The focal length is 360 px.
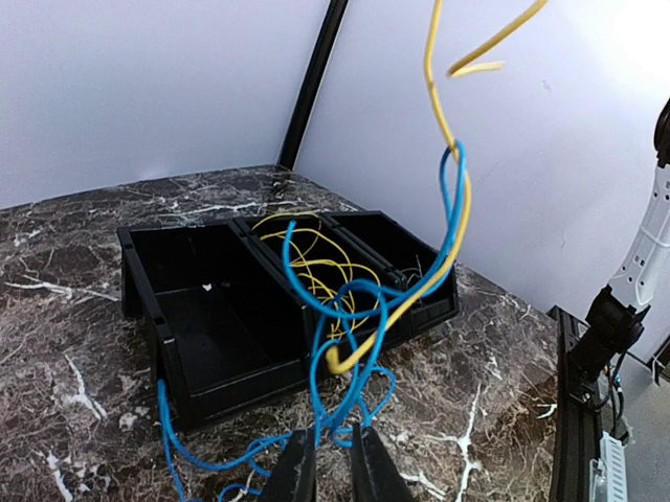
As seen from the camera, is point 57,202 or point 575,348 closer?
point 57,202

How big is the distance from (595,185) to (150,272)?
2.419 feet

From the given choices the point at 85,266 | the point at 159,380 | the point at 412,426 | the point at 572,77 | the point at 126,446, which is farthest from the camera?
the point at 572,77

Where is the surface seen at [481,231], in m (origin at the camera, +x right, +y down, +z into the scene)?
(0.322, -0.043, 0.702)

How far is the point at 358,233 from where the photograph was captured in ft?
1.62

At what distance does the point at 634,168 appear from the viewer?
0.49 m

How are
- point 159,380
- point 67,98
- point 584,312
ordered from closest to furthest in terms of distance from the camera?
point 159,380 < point 67,98 < point 584,312

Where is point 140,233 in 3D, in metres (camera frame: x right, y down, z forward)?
(-0.164, -0.016, 0.288)

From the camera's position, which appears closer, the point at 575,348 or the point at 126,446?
the point at 126,446

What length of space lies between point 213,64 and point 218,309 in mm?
468

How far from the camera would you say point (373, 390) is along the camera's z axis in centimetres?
32.3

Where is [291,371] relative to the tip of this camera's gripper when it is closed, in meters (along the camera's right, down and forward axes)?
(-0.029, 0.037, 0.172)

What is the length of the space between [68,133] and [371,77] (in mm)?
625

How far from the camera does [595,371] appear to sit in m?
0.41

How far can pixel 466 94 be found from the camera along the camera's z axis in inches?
25.37

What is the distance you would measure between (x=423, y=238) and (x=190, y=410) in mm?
660

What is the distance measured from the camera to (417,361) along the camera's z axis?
378 millimetres

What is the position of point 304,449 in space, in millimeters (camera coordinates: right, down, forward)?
(-6, 49, 80)

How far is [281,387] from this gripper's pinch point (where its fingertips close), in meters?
0.17

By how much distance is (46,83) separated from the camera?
346 mm

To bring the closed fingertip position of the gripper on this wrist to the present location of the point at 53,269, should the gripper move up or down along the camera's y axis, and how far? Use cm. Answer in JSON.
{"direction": "up", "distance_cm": 3.6}

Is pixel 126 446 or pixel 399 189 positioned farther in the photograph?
pixel 399 189

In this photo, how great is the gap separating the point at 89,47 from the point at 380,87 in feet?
1.94

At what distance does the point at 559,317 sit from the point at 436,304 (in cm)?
38.6

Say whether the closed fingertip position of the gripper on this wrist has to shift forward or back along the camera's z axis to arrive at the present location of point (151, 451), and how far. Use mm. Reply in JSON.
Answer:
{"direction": "forward", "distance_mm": 110}

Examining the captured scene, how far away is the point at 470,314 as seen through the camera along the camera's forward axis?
504 millimetres

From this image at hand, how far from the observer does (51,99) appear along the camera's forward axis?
1.199 feet
